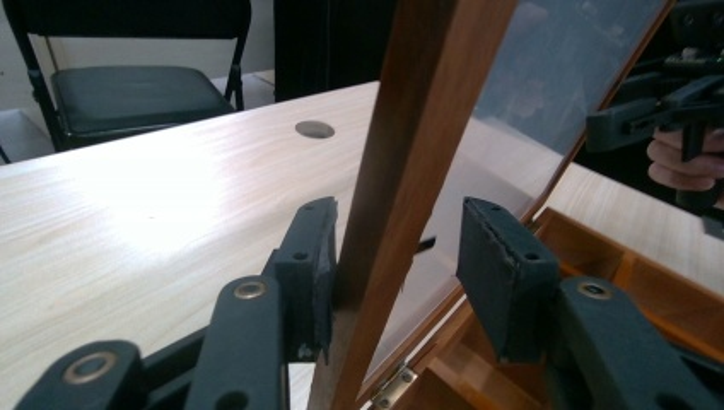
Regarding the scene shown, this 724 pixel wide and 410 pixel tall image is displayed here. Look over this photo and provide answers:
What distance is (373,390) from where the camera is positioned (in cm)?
16.3

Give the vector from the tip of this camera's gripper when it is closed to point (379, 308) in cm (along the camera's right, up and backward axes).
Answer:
(-0.6, -1.6, 2.9)

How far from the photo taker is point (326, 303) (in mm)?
81

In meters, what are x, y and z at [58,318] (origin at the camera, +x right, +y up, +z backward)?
(-0.178, -0.066, -0.216)

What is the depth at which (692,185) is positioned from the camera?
10.51 inches

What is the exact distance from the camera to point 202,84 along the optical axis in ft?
3.55

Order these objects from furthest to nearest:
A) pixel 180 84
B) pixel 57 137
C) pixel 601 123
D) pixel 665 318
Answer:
pixel 180 84 → pixel 57 137 → pixel 665 318 → pixel 601 123

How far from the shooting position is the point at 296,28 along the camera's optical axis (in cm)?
137.9

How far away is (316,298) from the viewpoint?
74 millimetres

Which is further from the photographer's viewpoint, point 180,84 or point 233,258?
point 180,84

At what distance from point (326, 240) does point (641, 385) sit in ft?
0.20

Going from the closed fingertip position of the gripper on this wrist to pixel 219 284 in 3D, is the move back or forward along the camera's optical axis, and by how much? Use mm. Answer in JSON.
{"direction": "forward", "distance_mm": 140}

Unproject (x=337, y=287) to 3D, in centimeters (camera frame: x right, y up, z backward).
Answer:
(-0.6, -1.8, -8.3)

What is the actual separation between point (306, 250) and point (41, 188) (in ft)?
1.10

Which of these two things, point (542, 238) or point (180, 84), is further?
point (180, 84)

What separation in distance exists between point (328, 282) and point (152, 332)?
18.8cm

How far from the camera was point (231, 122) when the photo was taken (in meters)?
0.45

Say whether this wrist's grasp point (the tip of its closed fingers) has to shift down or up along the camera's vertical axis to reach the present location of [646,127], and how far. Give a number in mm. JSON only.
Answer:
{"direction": "up", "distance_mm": 54}

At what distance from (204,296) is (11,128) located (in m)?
1.56

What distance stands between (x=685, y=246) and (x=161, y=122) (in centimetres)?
99.8

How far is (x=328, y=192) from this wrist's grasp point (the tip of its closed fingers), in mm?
254

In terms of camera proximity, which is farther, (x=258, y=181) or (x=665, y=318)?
(x=258, y=181)

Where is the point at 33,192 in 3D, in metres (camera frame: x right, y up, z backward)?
(-0.263, 0.011, -0.294)

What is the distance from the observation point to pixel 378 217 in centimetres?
6.6

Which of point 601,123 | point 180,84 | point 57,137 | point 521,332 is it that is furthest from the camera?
point 180,84

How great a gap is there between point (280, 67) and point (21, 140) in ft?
3.00

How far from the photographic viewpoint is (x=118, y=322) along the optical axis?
220 millimetres
